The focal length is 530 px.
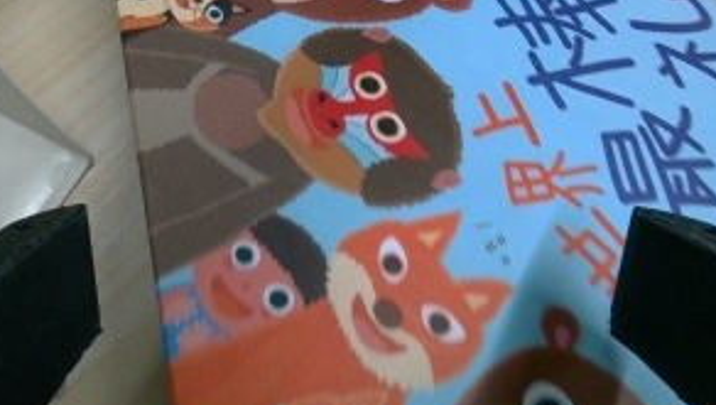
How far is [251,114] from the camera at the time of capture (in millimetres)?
97

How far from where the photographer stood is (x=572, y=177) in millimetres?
104

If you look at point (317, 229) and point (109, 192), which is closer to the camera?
point (317, 229)

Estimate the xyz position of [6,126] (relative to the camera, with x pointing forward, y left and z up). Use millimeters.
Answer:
(123, 87, 19)

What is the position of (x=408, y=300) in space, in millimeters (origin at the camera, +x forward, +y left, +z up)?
(89, -8, -16)

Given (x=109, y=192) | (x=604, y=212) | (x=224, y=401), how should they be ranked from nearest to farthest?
(x=224, y=401)
(x=604, y=212)
(x=109, y=192)

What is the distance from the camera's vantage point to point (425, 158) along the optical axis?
0.100 meters

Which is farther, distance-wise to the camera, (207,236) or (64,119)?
(64,119)

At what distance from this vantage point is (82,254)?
0.245 feet

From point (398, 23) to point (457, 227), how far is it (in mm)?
47

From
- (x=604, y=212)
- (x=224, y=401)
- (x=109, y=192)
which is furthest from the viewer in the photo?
(x=109, y=192)

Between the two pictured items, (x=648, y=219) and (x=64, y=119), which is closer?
(x=648, y=219)

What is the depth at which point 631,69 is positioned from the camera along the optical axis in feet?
0.398

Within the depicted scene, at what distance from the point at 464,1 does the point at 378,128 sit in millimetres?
43

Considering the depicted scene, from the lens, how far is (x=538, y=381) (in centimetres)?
8.9

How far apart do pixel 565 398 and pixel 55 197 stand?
11.4 cm

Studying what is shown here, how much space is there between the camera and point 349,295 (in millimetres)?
88

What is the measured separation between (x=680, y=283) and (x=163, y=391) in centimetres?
9.7

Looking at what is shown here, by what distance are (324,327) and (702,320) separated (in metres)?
0.052

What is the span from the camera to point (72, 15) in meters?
0.142

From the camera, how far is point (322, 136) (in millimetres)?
98

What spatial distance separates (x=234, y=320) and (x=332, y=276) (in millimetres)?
17

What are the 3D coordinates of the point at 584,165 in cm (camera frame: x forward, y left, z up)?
(10.6, -4.3, 0.7)
